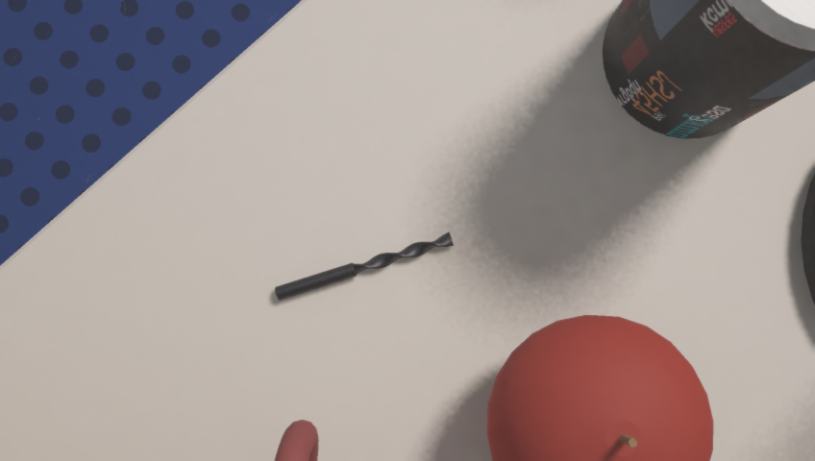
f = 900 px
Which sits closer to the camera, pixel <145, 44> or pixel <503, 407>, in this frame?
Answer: Of pixel <145, 44> and pixel <503, 407>, the lower depth value goes to pixel <503, 407>.
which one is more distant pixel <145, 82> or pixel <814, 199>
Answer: Looking at pixel <145, 82> and pixel <814, 199>, the one further back is pixel <145, 82>.
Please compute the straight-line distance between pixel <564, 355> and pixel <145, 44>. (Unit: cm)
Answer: Measured in 3D, the distance from pixel <564, 355> to pixel <145, 44> is 104.8 centimeters.
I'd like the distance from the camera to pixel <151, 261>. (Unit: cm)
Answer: In camera coordinates, pixel <151, 261> has a depth of 34.4 centimeters.
